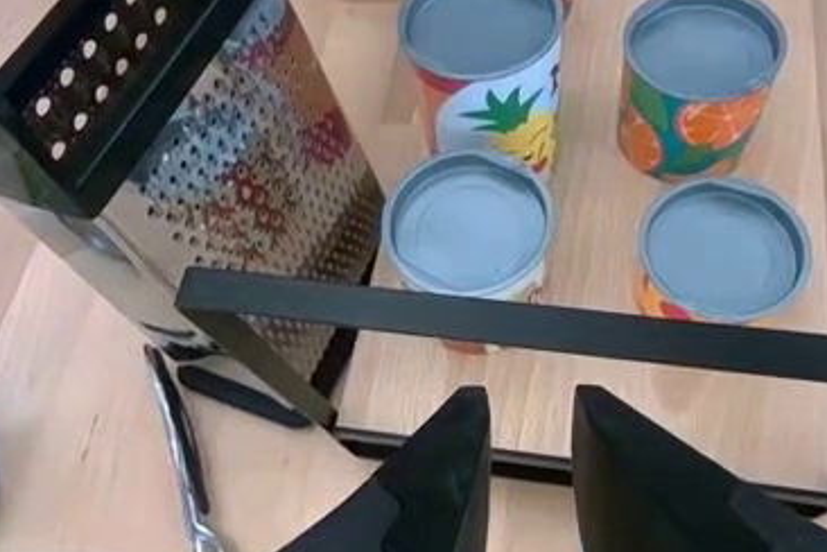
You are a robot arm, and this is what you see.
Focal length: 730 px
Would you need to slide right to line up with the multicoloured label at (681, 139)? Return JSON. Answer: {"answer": true}
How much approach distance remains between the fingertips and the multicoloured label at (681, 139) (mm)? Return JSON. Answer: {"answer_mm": 213}
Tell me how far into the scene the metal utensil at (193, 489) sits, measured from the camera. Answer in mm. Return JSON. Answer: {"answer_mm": 330}
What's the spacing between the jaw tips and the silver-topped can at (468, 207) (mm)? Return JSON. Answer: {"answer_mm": 181}
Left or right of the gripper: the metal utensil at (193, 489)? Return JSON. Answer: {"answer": "left"}
